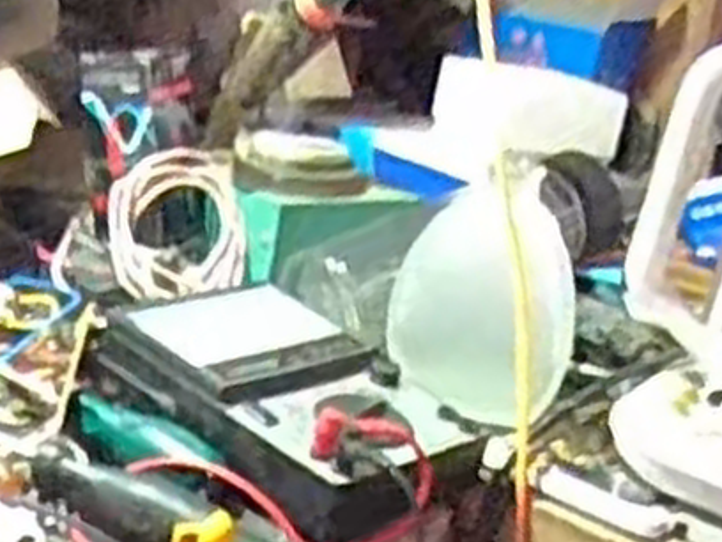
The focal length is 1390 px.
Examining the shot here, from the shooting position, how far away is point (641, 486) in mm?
655

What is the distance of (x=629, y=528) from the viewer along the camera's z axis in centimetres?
63.8

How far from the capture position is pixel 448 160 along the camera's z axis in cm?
99.3

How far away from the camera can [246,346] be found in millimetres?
709

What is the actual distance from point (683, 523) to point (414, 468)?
12.7cm

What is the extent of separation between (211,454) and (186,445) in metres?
0.013

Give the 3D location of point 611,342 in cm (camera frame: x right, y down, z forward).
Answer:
(13.8, 4.1, 79.7)

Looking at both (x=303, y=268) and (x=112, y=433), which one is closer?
(x=112, y=433)

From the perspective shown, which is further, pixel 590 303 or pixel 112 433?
pixel 590 303

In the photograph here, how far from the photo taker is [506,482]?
66.7 cm

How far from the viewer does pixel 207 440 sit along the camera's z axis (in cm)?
61.9

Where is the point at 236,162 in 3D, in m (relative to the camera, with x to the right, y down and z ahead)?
(-0.075, -0.065, 0.835)

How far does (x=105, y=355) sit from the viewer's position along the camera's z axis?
0.662 meters

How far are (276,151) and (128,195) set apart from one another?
3.63 inches

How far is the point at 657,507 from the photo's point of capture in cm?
64.3

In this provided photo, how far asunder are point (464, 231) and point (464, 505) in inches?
5.20

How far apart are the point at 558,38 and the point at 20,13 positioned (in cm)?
48.9

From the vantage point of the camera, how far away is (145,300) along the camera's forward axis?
0.767m

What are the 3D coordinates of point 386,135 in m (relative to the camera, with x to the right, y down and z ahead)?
(0.017, -0.098, 1.025)

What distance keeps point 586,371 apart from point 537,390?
12.9 cm
